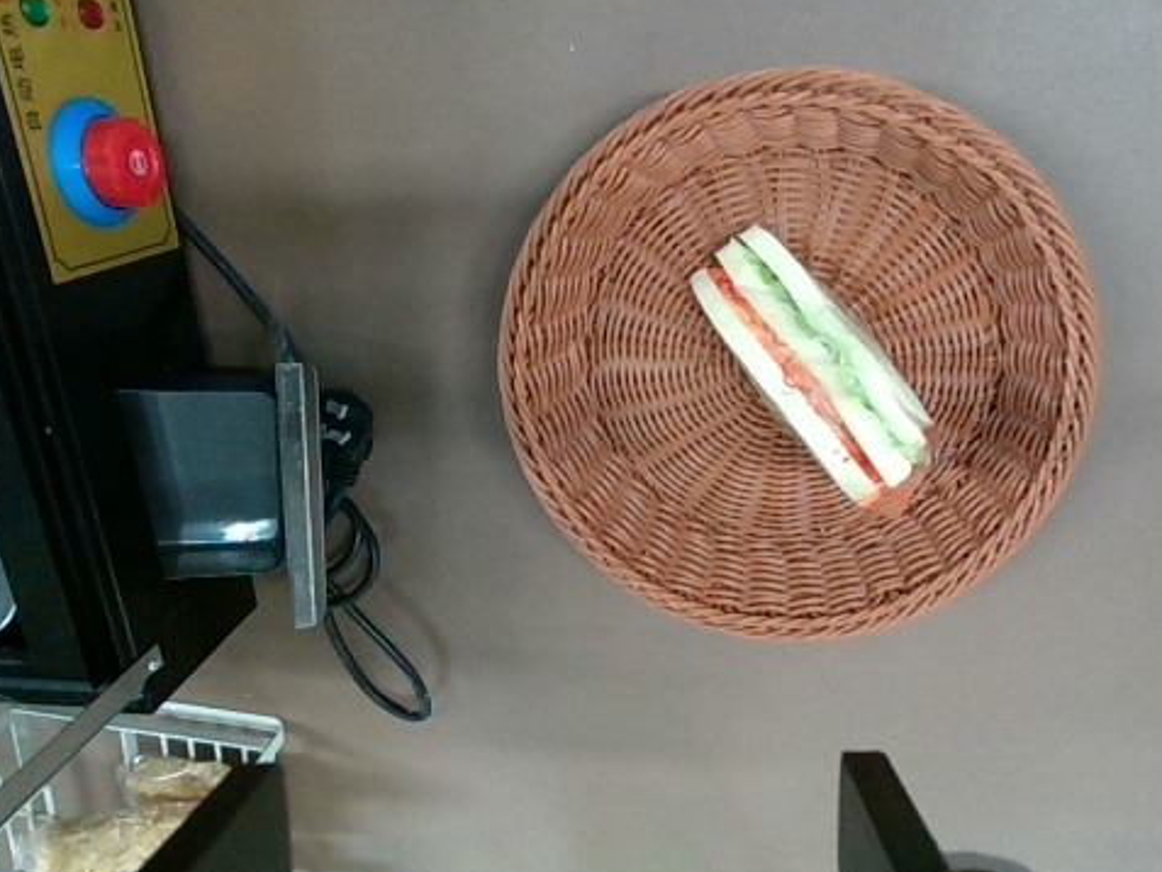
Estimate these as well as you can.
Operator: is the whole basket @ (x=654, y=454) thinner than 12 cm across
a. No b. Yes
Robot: a.
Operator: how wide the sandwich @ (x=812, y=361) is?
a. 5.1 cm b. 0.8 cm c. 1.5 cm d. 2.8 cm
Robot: a.
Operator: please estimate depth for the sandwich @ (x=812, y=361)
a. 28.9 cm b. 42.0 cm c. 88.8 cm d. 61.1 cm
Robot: b.
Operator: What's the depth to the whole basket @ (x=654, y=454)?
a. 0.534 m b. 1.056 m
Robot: a.
